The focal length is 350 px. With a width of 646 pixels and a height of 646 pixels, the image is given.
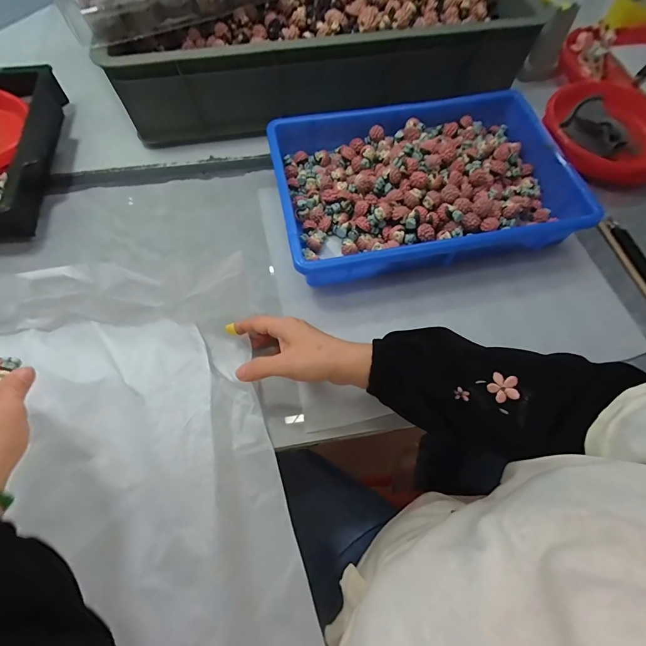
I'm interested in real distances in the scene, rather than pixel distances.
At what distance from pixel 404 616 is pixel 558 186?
1.641 ft

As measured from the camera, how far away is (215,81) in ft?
1.545

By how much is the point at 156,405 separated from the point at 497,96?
1.956ft

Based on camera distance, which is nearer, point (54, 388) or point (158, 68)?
point (54, 388)

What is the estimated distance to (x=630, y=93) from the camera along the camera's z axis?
53.3 cm

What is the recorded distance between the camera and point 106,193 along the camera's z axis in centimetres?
49.6

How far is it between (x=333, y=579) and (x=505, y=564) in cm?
31.7

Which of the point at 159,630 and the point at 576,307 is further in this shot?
the point at 576,307

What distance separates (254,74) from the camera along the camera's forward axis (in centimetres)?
47.3

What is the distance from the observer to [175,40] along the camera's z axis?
0.514 meters

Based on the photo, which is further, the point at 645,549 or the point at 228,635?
the point at 228,635

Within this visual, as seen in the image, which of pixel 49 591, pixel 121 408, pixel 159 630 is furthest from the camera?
pixel 121 408

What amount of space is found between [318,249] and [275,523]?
30.7 cm

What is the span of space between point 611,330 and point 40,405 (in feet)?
2.062

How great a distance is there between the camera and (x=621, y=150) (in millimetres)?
509

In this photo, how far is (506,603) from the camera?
0.632ft

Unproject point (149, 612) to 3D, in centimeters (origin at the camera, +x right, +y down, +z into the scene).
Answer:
(-13.6, 22.8, 27.6)

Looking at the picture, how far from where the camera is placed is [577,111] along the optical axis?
1.707ft

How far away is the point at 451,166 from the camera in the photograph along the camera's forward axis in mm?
421

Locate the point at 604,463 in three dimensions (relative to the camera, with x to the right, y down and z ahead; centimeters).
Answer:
(19.7, 9.8, 24.4)

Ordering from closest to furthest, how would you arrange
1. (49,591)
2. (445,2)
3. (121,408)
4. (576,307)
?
(49,591)
(121,408)
(576,307)
(445,2)

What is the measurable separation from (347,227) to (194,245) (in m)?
0.201

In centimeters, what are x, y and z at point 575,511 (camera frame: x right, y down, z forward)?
(15.7, 11.7, 21.8)
